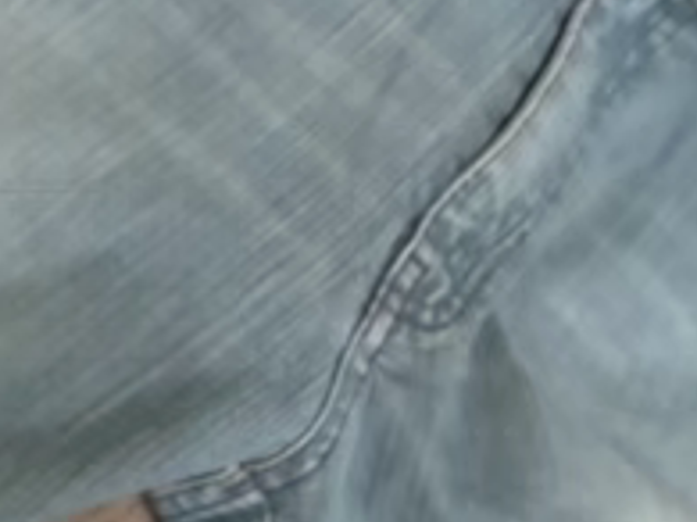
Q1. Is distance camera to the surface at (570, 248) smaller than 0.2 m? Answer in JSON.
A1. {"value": false}

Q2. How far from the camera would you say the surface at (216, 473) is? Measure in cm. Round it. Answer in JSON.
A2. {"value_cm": 32}

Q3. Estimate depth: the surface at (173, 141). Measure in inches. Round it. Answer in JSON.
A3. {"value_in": 12}

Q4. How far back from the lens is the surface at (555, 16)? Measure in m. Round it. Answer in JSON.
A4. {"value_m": 0.36}

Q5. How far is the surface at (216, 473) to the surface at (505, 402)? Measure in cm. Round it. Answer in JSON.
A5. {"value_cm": 9}

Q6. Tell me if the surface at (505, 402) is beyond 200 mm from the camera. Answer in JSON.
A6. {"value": true}

